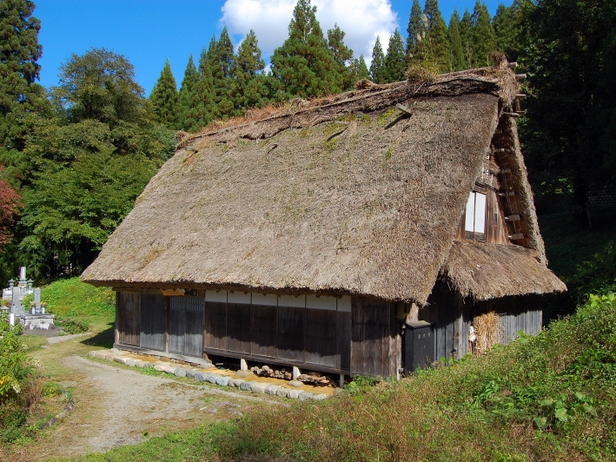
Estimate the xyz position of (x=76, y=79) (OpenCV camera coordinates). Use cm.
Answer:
(-1436, -943, 3175)

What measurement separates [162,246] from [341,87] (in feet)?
69.8

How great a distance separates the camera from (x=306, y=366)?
1094 cm

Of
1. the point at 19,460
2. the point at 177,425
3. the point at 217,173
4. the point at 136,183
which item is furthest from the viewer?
the point at 136,183

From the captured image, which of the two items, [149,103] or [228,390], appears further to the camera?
[149,103]

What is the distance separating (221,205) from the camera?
46.3 feet

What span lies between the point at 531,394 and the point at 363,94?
9.56 meters

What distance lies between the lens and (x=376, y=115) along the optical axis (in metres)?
12.9

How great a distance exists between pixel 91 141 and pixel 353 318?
78.1 feet

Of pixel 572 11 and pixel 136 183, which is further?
pixel 136 183

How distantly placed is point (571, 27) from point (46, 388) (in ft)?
76.1

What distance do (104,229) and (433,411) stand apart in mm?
23985

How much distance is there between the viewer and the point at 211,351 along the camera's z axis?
13102 mm

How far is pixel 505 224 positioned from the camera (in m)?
13.4

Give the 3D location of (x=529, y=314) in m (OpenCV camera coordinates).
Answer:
(6.17, 2.33, 13.99)

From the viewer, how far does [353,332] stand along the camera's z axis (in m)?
10.1

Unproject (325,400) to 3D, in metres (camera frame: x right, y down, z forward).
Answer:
(0.29, 2.80, 8.33)

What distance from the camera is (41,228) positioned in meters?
26.2

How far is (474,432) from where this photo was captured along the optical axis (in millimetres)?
5639

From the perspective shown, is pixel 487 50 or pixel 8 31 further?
pixel 487 50

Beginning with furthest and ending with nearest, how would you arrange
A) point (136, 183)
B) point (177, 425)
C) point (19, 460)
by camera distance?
point (136, 183), point (177, 425), point (19, 460)

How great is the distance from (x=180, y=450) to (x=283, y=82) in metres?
28.2

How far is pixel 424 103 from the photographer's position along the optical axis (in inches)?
469
